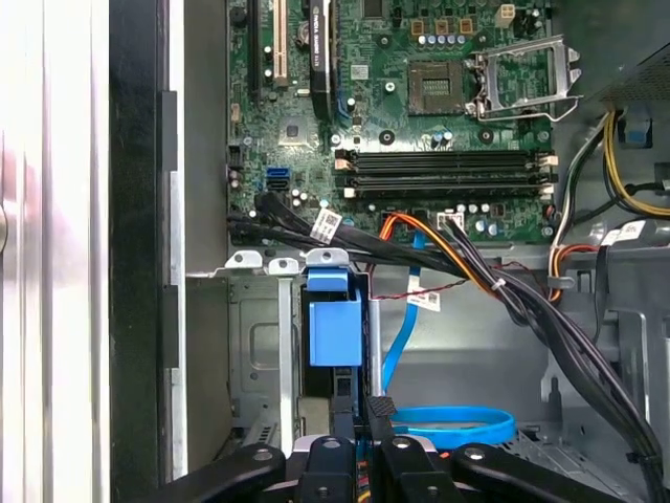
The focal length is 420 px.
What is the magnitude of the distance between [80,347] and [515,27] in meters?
0.425

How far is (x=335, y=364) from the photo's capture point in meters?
0.169

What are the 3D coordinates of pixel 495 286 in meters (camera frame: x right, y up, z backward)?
(0.099, -0.019, -0.252)

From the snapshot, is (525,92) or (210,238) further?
(525,92)

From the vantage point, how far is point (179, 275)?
161 mm

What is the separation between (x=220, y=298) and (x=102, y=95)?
0.650ft

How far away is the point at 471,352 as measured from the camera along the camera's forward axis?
0.326 meters

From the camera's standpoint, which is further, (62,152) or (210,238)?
(62,152)

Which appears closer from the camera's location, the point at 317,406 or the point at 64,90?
the point at 317,406

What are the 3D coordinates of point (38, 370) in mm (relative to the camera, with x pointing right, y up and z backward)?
(-238, -92, -332)

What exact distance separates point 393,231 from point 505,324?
126 millimetres

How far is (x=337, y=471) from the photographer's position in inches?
3.97

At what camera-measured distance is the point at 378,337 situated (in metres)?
0.180

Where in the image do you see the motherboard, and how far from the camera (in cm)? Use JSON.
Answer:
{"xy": [419, 105], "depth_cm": 31.5}

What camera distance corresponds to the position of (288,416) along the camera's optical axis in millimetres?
172

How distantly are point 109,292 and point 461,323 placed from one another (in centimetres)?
25.6

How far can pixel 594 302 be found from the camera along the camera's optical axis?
251 mm

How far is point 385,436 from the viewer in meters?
0.123
